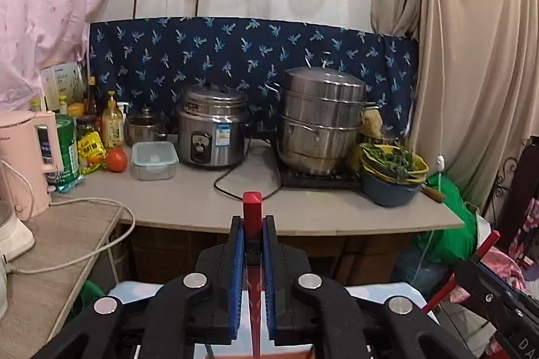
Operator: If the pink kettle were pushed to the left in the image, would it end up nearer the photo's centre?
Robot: no
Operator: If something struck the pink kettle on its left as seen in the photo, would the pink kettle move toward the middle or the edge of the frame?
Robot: the middle
